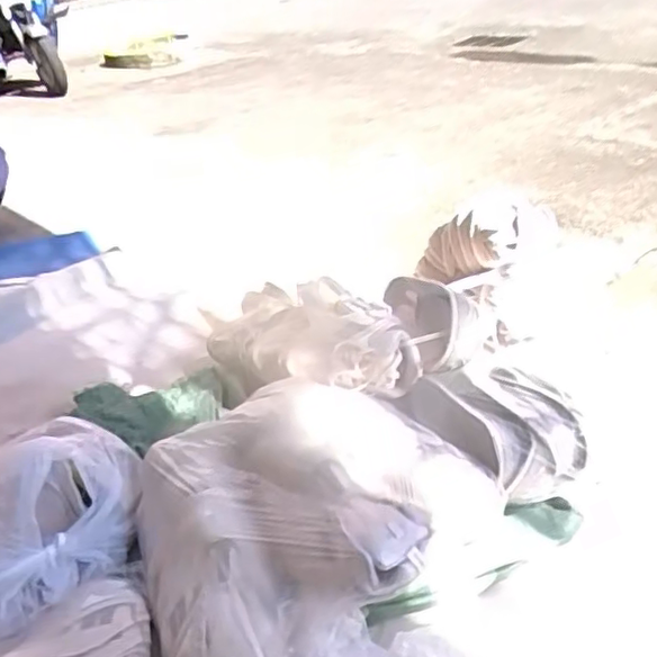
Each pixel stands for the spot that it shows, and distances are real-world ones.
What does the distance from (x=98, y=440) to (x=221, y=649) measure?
1.043ft

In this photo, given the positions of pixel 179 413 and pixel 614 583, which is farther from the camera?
pixel 179 413

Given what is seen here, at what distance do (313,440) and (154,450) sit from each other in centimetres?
22.2

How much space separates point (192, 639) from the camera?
30.29 inches

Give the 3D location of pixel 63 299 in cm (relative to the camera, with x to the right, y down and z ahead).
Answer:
(-73.6, -8.0, 187.1)

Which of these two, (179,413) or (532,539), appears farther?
(179,413)

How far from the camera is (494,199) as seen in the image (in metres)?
1.305

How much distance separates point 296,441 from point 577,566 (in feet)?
1.448

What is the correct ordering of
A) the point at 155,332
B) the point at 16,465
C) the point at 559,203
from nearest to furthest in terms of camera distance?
the point at 16,465
the point at 155,332
the point at 559,203

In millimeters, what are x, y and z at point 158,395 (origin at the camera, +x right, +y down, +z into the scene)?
(-327, 128, 1291)

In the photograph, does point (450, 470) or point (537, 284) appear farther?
point (537, 284)

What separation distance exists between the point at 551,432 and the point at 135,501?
62.5 cm

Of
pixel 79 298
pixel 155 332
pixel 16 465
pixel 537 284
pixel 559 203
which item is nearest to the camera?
pixel 16 465

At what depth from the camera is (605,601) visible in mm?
931

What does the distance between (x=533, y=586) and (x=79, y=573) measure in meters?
0.617

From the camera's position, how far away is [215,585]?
31.15 inches

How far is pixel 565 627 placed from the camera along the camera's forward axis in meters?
0.915

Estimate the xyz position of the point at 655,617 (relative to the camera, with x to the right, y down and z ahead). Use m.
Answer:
(0.436, 0.385, 0.899)

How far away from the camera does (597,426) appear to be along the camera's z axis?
1089 millimetres

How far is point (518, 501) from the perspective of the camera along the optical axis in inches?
39.58

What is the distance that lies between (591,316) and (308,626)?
723 millimetres

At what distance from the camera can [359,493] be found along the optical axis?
2.807 feet

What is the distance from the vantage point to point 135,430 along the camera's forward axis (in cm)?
123.2
